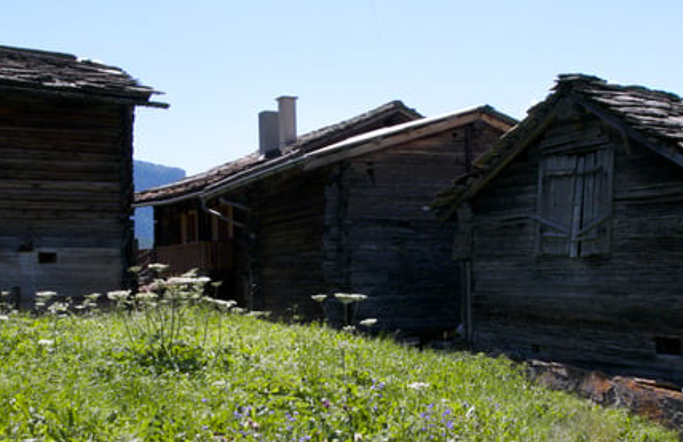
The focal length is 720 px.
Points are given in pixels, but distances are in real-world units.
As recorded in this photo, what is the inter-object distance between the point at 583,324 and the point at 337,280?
6019 millimetres

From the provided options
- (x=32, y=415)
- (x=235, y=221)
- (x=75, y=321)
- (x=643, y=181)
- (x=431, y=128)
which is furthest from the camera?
(x=235, y=221)

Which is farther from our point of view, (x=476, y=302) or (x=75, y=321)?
(x=476, y=302)

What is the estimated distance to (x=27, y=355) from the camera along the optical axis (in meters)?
6.34

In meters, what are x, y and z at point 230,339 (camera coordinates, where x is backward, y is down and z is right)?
(-7.69, 1.28, -1.19)

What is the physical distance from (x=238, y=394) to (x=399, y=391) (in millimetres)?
1438

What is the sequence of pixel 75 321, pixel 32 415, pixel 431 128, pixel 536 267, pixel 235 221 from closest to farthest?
pixel 32 415
pixel 75 321
pixel 536 267
pixel 431 128
pixel 235 221

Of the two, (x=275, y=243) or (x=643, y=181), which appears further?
(x=275, y=243)

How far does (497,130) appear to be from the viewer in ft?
61.2

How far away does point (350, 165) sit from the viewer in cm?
1659

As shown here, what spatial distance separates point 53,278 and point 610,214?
10.0m

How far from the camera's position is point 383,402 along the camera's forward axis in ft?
18.5

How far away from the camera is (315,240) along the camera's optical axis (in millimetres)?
17471

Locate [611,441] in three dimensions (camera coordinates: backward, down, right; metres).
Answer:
(-6.26, 1.99, 2.45)

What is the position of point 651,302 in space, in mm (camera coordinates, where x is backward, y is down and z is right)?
(-10889, 1265, 4824)

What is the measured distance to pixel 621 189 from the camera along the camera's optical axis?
11564 millimetres

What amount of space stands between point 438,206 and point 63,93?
766 cm

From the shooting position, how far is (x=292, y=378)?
5.87 meters

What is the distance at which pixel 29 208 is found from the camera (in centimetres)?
1353

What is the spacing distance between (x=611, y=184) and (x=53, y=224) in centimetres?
1004

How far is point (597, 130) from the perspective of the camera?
1208 centimetres

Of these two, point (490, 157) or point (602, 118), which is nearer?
point (602, 118)

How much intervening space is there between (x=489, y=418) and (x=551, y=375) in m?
7.05
